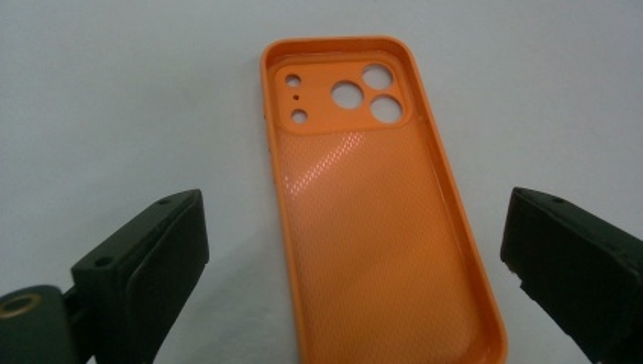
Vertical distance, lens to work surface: 0.132 metres
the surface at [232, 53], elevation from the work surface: 0.000 metres
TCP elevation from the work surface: 0.028 metres
